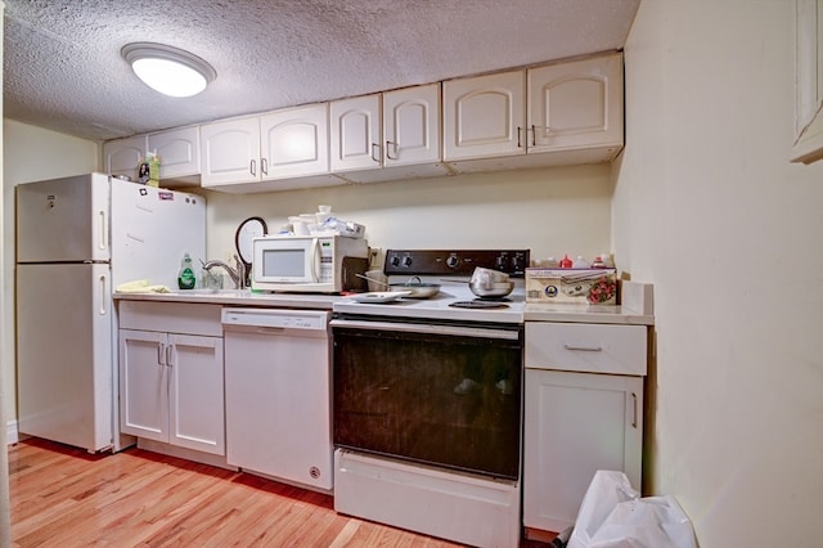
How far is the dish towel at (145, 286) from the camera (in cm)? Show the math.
Endpoints: (114, 288), (170, 289)
True size ≈ 32.9 cm
Size in the image = √((170 − 114)² + (289 − 288)²) = 56 px
Focal length ≈ 360 px
Distance from the camera = focal length × true size / size in the image = 360 × 32.9 / 56 = 211.5 cm
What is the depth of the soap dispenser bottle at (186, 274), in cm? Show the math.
Endpoints: (187, 253), (186, 289)
True size ≈ 25.1 cm
Size in the image = √((187 − 186)² + (289 − 253)²) = 36 px
Distance from the camera = focal length × true size / size in the image = 360 × 25.1 / 36 = 251.0 cm
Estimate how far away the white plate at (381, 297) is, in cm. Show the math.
Endpoints: (352, 297), (410, 295)
True size ≈ 27.4 cm
Size in the image = √((410 − 352)² + (297 − 295)²) = 58 px
Distance from the camera = focal length × true size / size in the image = 360 × 27.4 / 58 = 170.1 cm
